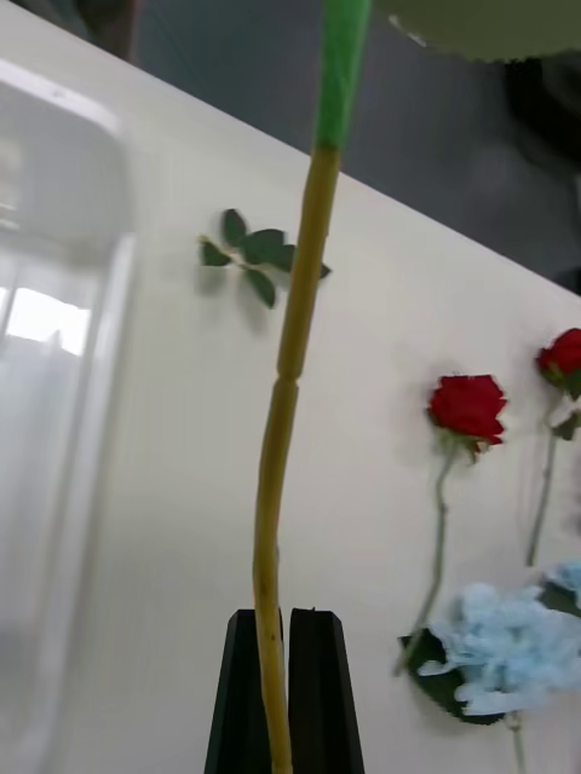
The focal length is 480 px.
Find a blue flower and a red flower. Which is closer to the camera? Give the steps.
Blue flower: at (515, 651), depth ≈ 39.1 cm
Red flower: at (475, 406), depth ≈ 48.0 cm
Compare the depths: 39.1 < 48.0
Closer to the camera: blue flower
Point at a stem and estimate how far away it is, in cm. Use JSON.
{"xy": [441, 533], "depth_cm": 48.6}
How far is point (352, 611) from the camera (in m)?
0.413
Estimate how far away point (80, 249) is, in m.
0.357
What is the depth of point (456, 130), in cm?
215.4
